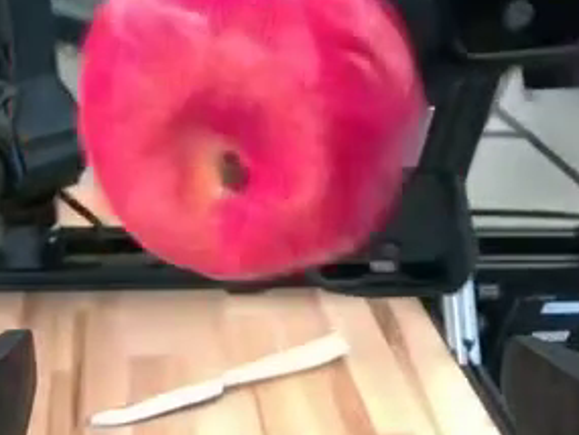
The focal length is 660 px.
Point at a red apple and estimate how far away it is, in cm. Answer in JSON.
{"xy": [254, 108], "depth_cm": 12.5}
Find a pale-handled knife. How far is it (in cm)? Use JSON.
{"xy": [317, 352], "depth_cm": 53.6}
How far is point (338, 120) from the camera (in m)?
0.122
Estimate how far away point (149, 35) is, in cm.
12.9
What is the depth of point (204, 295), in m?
0.592
